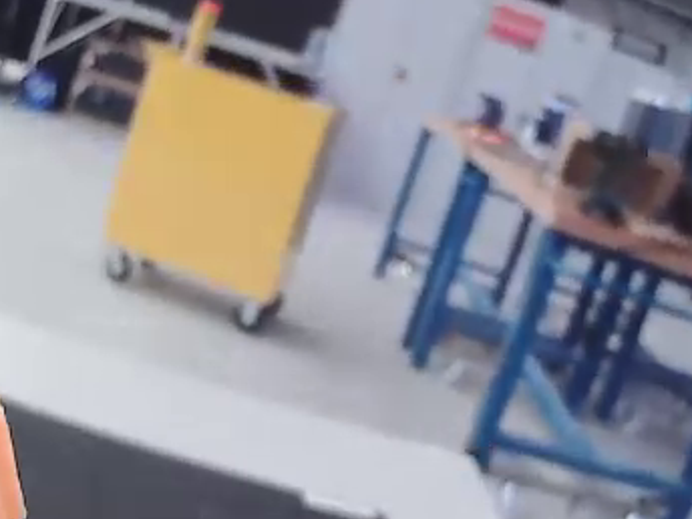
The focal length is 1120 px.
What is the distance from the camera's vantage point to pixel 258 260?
4325 millimetres

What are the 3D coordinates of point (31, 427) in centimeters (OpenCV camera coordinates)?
(-26.4, 14.0, 88.3)

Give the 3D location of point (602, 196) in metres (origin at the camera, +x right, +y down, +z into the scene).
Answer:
(0.751, -0.186, 3.200)

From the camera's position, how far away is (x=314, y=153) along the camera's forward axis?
421.7 cm

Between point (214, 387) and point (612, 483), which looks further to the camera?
point (612, 483)

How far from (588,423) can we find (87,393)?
3570mm

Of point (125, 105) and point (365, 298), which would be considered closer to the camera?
point (365, 298)

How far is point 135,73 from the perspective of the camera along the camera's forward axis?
7320 millimetres

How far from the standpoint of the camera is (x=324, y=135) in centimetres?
422.4

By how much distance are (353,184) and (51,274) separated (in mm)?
3404

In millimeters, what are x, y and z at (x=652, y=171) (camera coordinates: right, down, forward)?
(936, -268, 3295)

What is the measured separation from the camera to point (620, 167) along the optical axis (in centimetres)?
323.1

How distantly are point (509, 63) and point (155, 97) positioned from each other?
3523 millimetres

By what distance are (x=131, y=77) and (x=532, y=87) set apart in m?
2.688

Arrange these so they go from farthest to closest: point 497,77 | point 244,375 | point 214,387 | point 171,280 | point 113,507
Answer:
point 497,77
point 171,280
point 244,375
point 214,387
point 113,507

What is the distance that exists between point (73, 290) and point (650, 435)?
2374 mm

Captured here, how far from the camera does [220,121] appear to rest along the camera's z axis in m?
4.220

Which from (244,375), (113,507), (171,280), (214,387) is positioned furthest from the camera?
(171,280)

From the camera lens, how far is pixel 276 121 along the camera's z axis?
420.1 cm

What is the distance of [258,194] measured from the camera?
167.98 inches

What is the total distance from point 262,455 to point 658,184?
2555mm

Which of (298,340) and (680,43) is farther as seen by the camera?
(680,43)

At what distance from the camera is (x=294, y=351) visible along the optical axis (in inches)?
170.68
